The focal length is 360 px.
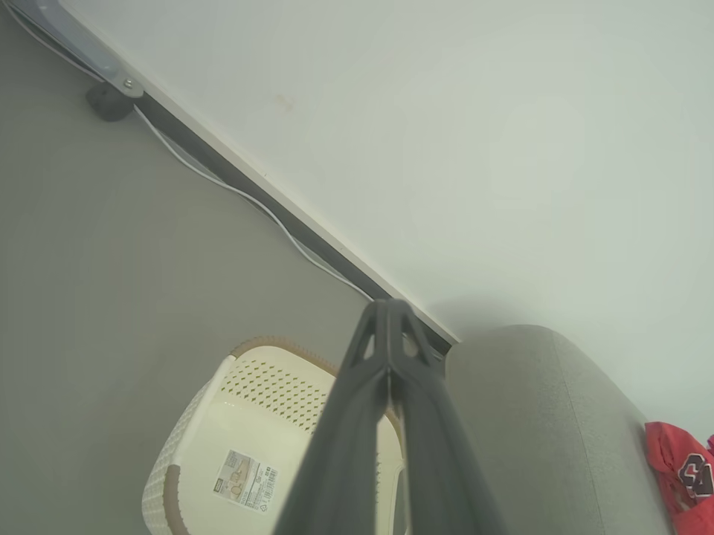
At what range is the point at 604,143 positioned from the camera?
0.575 m

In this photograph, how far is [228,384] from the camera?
0.528 meters

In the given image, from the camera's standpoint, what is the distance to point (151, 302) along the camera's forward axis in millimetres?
564

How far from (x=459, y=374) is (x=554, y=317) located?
1.047ft

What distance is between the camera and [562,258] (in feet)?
2.419

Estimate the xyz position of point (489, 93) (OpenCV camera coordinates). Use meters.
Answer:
(0.214, -0.282, 0.575)

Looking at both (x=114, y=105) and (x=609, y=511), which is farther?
(x=114, y=105)

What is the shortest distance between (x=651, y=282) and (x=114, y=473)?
0.994 meters

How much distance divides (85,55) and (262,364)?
588mm

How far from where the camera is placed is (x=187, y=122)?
72.1 centimetres

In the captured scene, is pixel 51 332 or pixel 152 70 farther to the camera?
pixel 152 70

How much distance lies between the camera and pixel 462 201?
2.326 feet

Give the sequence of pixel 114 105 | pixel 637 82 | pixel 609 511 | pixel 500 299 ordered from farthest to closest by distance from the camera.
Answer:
pixel 500 299 → pixel 114 105 → pixel 637 82 → pixel 609 511

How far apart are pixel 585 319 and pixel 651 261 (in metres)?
0.206

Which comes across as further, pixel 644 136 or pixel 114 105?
pixel 114 105

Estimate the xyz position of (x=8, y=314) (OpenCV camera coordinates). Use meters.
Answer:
(-0.407, 0.055, 0.444)

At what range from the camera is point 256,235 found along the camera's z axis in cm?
78.1

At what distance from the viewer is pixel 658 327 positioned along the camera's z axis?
0.791 m

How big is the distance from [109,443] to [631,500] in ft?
2.258

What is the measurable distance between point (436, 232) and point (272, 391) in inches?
17.93

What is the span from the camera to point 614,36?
483mm

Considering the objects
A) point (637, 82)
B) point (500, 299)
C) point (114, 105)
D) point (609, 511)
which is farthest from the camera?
point (500, 299)

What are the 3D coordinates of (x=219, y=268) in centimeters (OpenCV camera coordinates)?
(-24.3, 0.3, 67.7)
